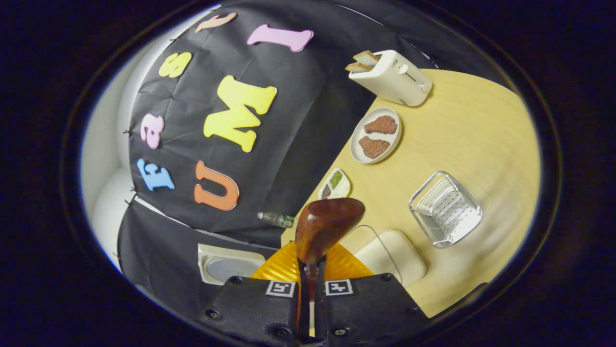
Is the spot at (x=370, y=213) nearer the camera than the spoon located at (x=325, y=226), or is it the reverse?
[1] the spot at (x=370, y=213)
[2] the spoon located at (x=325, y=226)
2
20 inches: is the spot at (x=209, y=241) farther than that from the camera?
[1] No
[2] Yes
2
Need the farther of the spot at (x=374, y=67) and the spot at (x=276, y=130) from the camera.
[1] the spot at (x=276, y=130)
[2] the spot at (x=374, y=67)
1
